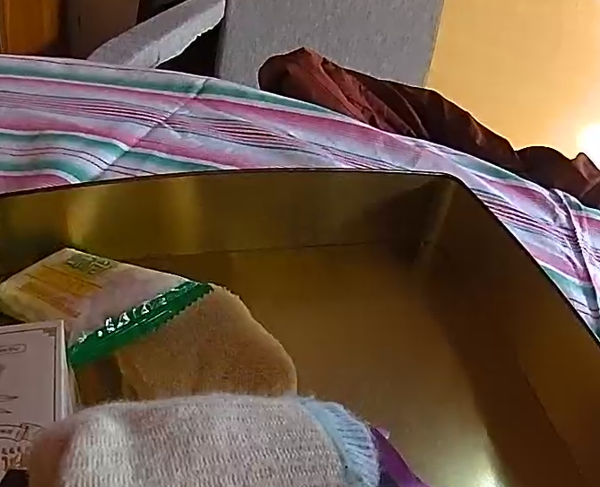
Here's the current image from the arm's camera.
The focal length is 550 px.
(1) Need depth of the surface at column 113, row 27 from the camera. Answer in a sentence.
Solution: The surface at column 113, row 27 is at a depth of 126.5cm.
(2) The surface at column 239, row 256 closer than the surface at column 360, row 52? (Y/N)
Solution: Y.
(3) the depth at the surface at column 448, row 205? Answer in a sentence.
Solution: The surface at column 448, row 205 lies at roughly 33.1cm from the camera.
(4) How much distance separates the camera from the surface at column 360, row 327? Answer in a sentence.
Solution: From where the picture was taken, the surface at column 360, row 327 is about 28.3cm away.
